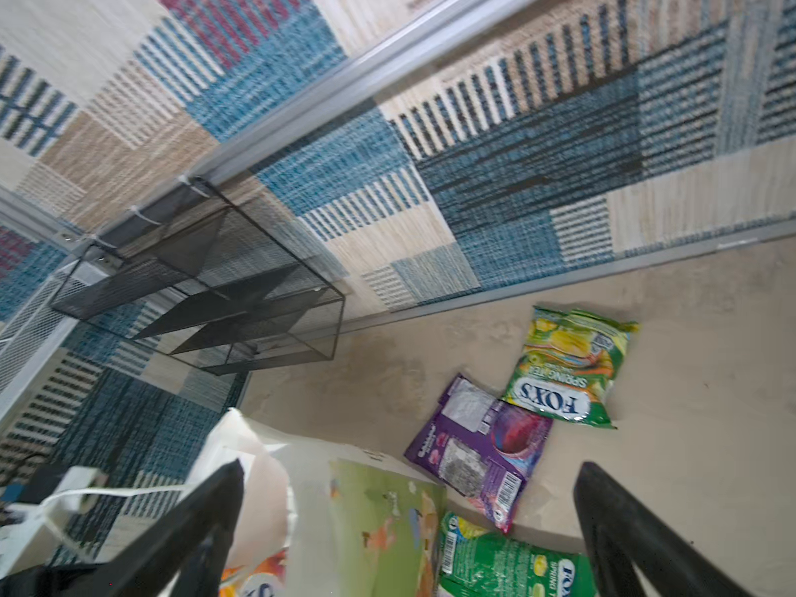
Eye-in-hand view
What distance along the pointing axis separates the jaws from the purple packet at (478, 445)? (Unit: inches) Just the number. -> 9.4
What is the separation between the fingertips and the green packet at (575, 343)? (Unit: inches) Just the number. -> 15.7
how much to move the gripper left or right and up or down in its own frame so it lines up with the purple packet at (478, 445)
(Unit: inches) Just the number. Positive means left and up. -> [-3.7, -10.5]
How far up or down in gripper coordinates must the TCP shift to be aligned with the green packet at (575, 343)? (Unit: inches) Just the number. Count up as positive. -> -6.3
